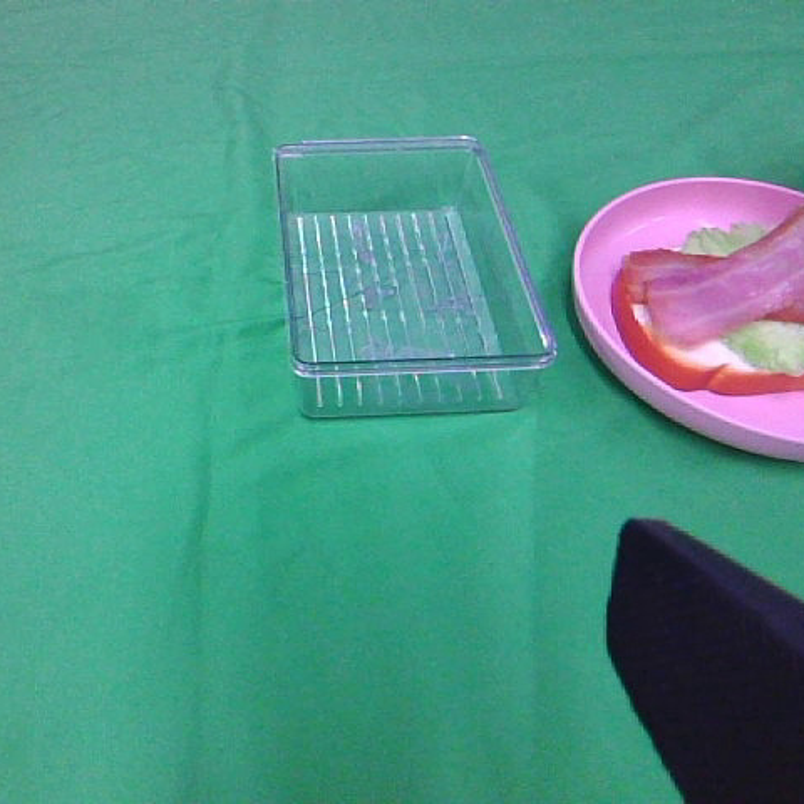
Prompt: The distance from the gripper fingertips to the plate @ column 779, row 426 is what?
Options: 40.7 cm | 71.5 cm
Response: 40.7 cm

